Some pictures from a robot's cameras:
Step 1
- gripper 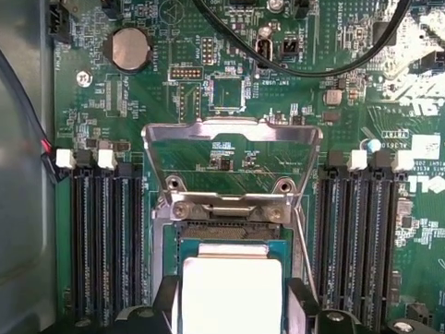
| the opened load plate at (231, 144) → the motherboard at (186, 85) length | 3.7 centimetres |
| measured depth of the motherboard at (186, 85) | 18.5 centimetres |
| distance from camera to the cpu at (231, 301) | 13.8 centimetres |
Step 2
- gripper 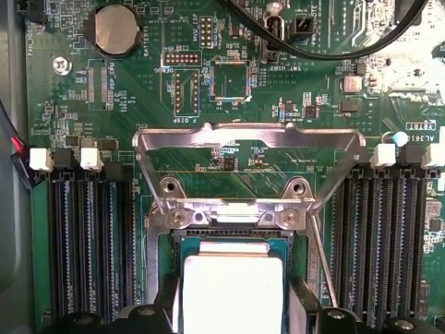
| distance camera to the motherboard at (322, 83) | 16.1 centimetres |
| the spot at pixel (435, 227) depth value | 16.3 centimetres |
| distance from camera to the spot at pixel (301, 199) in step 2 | 15.9 centimetres |
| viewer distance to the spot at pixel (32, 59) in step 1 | 17.2 centimetres |
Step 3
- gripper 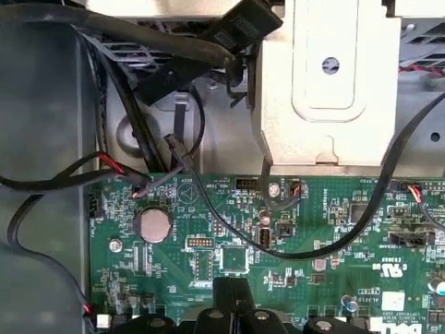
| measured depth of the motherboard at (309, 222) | 22.0 centimetres |
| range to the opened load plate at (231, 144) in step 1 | 18.5 centimetres |
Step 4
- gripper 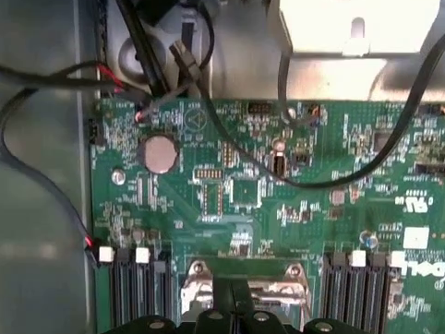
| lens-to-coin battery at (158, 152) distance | 20.2 centimetres |
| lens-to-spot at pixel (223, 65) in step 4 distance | 21.5 centimetres |
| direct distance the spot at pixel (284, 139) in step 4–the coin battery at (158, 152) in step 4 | 7.0 centimetres |
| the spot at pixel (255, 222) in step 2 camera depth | 15.5 centimetres |
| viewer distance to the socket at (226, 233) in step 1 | 16.7 centimetres |
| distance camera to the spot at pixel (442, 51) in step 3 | 18.4 centimetres |
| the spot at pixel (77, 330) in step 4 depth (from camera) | 19.5 centimetres |
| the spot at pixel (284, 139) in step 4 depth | 20.5 centimetres |
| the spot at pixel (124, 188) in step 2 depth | 15.7 centimetres |
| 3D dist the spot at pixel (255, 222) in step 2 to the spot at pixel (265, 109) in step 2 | 4.9 centimetres |
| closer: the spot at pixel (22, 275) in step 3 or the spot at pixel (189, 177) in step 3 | the spot at pixel (22, 275) in step 3 |
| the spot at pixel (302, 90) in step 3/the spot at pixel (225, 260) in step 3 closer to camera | the spot at pixel (302, 90) in step 3 |
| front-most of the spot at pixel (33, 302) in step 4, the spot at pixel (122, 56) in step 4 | the spot at pixel (33, 302) in step 4 |
